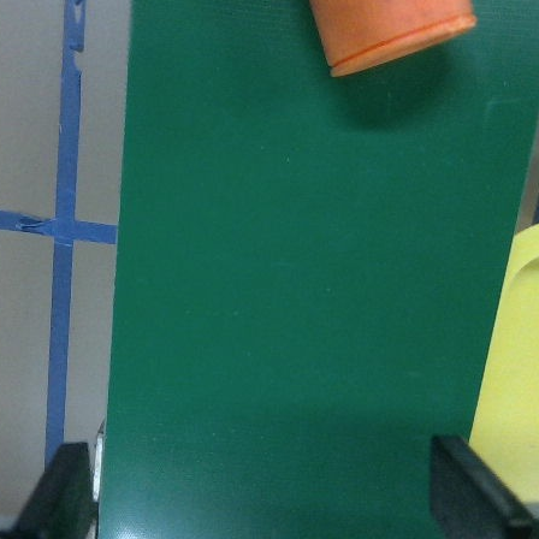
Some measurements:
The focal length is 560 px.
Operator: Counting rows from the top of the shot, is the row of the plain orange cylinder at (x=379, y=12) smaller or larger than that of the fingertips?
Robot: The row number is smaller for the plain orange cylinder at (x=379, y=12).
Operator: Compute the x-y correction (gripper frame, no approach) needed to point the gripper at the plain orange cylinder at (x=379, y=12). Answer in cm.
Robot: Move the gripper 3.6 centimetres right and 12.8 centimetres up.
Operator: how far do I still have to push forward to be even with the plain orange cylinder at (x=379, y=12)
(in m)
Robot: 0.013 metres in the pointing direction.
